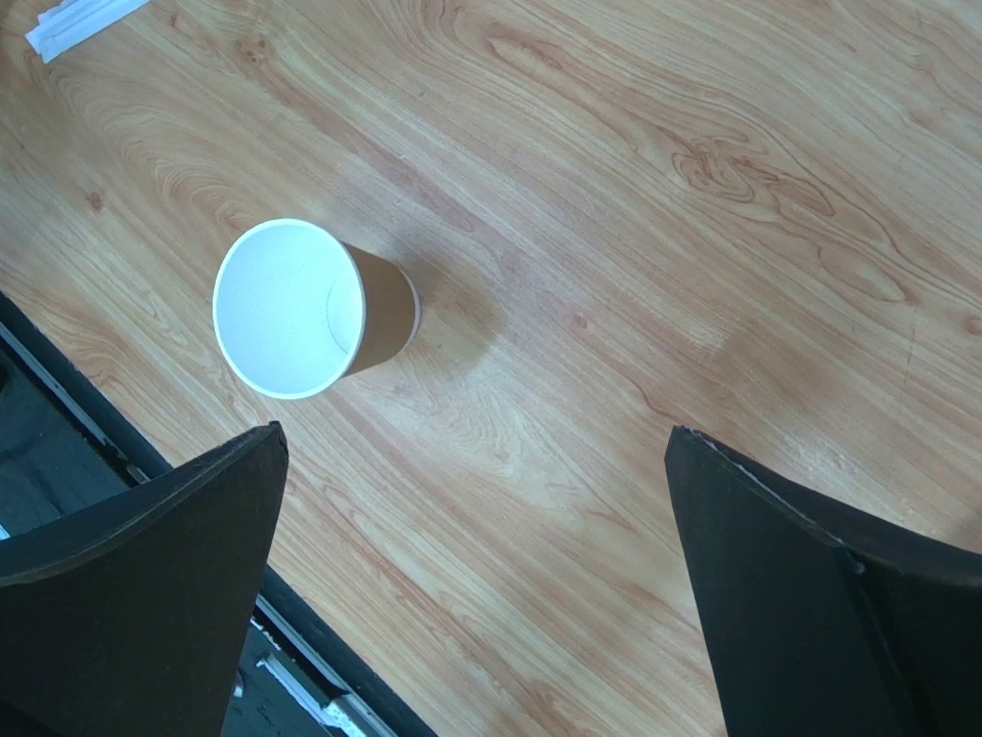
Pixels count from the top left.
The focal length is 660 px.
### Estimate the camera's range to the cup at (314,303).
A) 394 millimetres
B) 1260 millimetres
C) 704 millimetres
A) 394 millimetres

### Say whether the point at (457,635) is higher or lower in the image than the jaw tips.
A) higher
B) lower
B) lower

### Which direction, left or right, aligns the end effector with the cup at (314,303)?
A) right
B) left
B) left

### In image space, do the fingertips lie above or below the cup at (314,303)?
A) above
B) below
B) below

